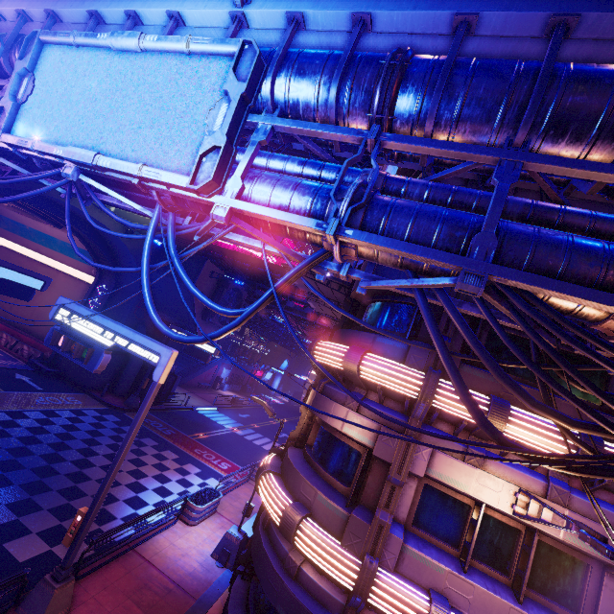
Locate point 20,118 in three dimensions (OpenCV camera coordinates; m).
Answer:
(-7.46, -4.91, 7.99)

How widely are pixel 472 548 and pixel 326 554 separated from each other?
136 inches

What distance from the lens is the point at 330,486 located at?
347 inches

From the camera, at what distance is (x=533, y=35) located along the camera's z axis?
5367 millimetres

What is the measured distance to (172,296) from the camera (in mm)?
26750

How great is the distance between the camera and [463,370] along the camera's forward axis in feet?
27.2

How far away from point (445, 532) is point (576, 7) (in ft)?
36.4

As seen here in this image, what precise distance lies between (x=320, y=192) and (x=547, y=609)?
34.6 feet

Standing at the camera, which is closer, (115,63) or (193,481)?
(115,63)

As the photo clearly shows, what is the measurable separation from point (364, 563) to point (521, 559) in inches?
148

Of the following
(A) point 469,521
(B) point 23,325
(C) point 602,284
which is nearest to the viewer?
(C) point 602,284

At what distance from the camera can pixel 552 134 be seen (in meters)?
5.18

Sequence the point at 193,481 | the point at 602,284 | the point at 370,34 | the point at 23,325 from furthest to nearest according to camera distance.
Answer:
the point at 23,325 > the point at 193,481 > the point at 370,34 > the point at 602,284

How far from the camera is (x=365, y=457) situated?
8.29m

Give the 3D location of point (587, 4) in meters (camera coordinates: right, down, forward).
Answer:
(4.47, -4.82, 4.89)

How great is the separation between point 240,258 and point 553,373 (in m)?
38.6

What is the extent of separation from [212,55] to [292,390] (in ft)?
232

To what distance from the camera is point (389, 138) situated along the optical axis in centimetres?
598

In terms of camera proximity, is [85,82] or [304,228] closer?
[304,228]

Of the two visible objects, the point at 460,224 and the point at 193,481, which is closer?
the point at 460,224

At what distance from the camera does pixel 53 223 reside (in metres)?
24.0

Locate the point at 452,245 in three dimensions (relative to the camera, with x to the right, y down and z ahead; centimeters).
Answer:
(257, -109, 543)

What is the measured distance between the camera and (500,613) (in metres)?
6.74
